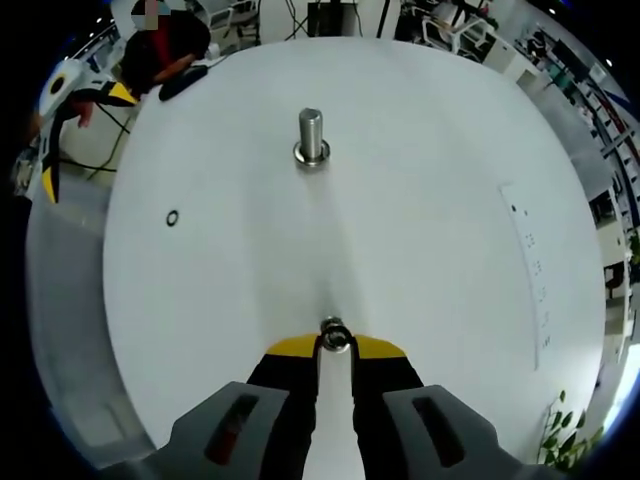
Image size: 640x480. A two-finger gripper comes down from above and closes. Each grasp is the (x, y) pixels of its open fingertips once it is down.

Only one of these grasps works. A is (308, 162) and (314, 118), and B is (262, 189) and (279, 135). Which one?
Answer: A

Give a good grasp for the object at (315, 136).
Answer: [[289, 139], [334, 138]]

